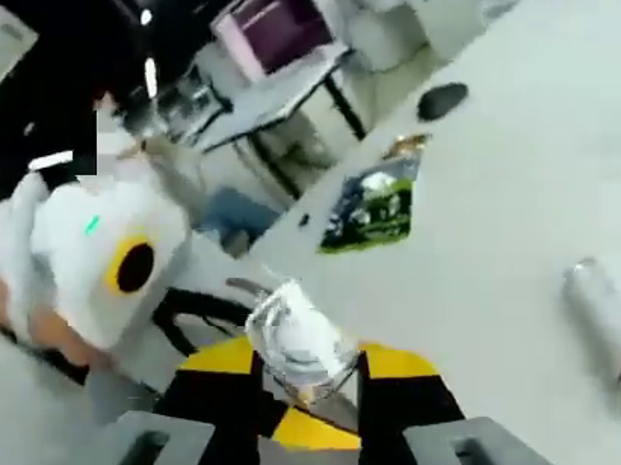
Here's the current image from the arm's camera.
### distance from camera to the surface at x=210, y=181? In cm, please. No need to be exact. Don't use digits.
one hundred seventy centimetres

### Give me the range from the camera to the surface at x=168, y=429. In cm, please. No need to be exact. Don't use digits.
five centimetres

### What's the camera-distance offset of the surface at x=188, y=9 beyond the surface at x=213, y=280? In cm, please. No need to be exact. Don't use digits.
forty-five centimetres

### How far away from the viewer does the surface at x=227, y=172 sit? In cm, please. No need to be exact. Don't use digits.
one hundred seventy-one centimetres

### distance camera the surface at x=302, y=210
In cm, please. No need to be exact. Don't use digits.
forty-eight centimetres

